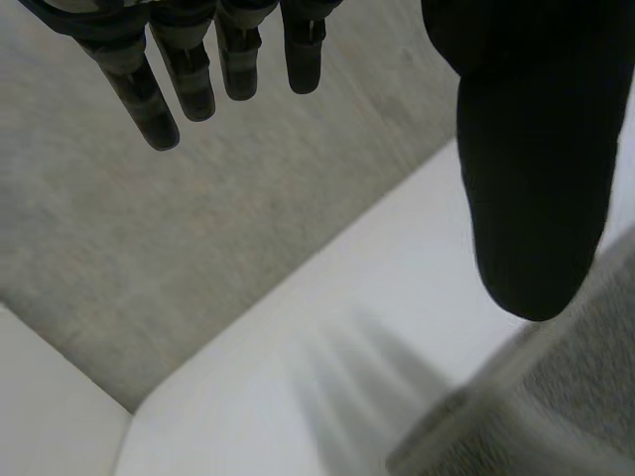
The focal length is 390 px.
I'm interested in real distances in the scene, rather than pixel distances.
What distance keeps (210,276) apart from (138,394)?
8.20 inches

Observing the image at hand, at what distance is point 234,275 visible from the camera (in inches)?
23.20

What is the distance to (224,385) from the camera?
1.514 ft

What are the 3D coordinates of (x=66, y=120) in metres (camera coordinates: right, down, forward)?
(-0.323, -0.156, 0.496)

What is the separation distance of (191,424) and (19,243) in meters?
0.331

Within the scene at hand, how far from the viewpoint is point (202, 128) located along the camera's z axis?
0.541 meters

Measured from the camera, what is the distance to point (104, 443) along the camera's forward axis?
0.477m

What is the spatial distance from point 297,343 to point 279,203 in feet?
0.757

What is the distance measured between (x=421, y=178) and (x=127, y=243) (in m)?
0.436

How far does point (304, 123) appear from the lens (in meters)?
0.578

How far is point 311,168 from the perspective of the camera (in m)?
0.592

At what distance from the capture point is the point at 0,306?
19.58 inches

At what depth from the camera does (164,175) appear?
0.539 m

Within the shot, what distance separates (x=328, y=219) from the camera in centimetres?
61.4

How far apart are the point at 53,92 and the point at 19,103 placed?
4.1 cm

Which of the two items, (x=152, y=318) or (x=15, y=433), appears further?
(x=152, y=318)

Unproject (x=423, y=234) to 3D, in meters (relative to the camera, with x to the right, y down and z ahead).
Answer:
(0.123, -0.008, 0.457)

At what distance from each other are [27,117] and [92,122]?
0.242ft

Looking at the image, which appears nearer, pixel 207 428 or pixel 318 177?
pixel 207 428

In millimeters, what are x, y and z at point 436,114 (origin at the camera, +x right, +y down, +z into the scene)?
(191, -207, 632)

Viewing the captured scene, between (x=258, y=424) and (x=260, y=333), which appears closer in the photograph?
(x=258, y=424)
